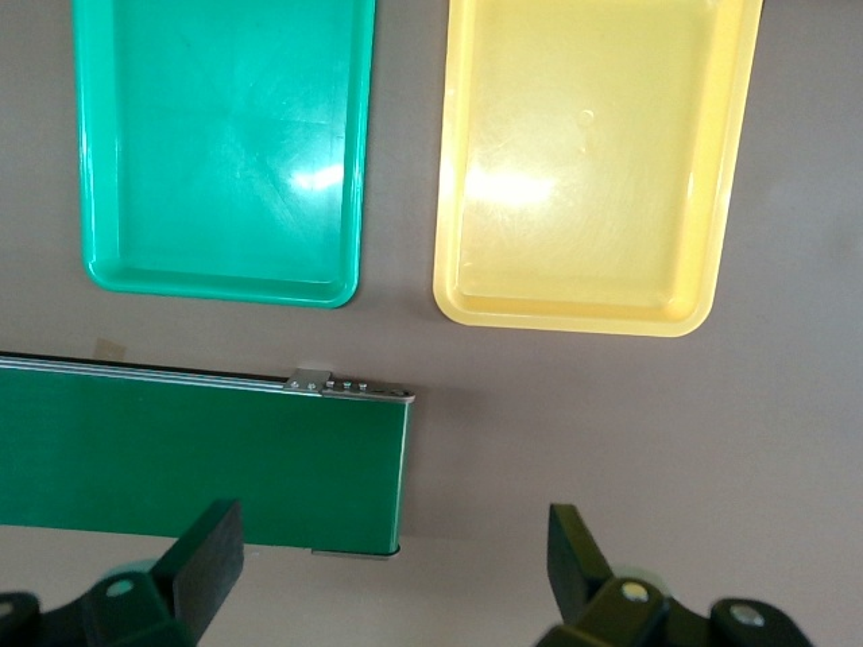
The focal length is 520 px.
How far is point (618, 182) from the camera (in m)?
0.494
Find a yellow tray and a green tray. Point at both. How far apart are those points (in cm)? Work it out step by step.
Yellow tray: pixel (595, 111), depth ≈ 48.1 cm
Green tray: pixel (223, 108), depth ≈ 47.6 cm
Offset in the image plane ≈ 34.3 cm
Depth offset = 48.1 − 47.6 = 0.5 cm
Straight-line distance = √(offset in the image plane² + depth offset²) = √(34.3² + 0.5²) = 34.3 cm
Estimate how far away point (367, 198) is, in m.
0.493
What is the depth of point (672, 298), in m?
0.511
